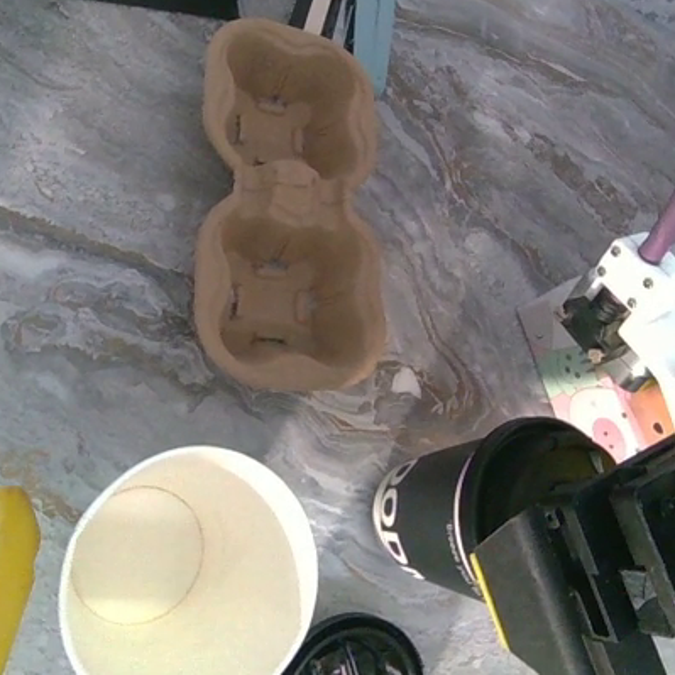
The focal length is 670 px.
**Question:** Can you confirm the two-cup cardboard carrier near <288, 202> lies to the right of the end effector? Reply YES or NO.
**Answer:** NO

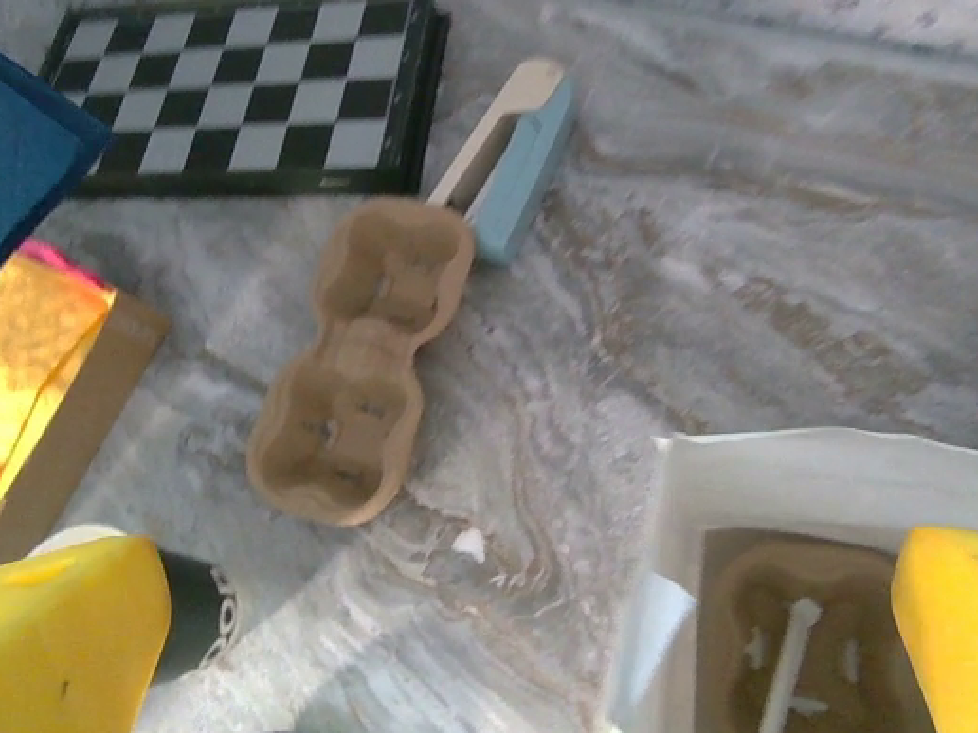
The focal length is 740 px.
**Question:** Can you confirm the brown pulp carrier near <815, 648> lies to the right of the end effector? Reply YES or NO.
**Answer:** YES

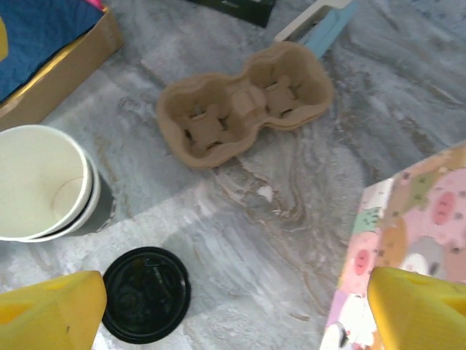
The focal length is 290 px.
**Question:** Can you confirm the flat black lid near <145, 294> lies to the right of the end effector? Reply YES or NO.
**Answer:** NO

